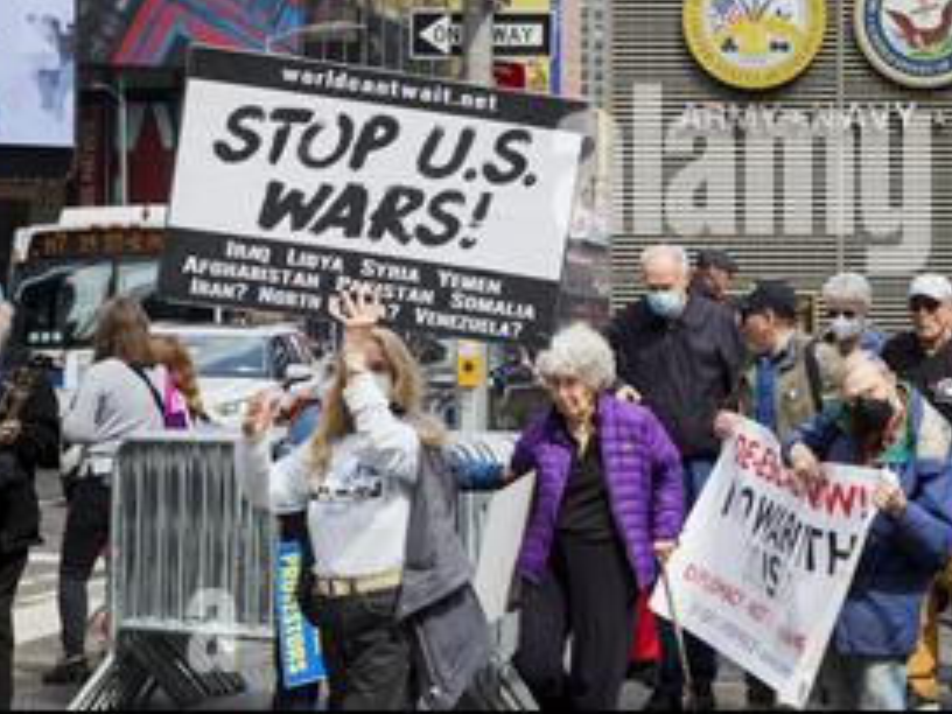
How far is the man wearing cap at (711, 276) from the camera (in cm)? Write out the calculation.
Edges: (714, 249), (714, 301)
Physical size ≈ 26.2 cm
Size in the image = 301 - 249 = 52 px
Focal length ≈ 2740 px
Depth = focal length · physical size / size in the image = 2740 · 26.2 / 52 = 1380.5 cm
